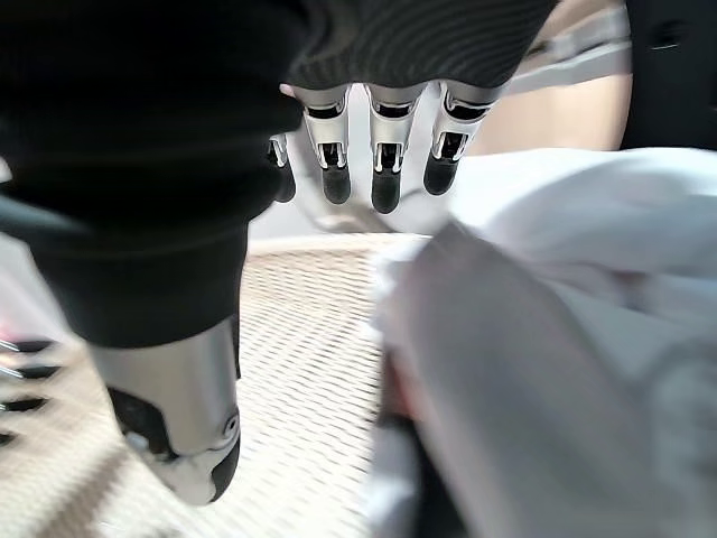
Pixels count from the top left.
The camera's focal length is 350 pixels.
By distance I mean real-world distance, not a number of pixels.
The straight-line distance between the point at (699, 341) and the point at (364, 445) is sixteen centimetres.
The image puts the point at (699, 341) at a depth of fourteen centimetres.
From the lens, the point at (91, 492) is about twenty-six centimetres away.
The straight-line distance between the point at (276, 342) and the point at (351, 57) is twenty-eight centimetres.
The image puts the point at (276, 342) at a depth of thirty-two centimetres.
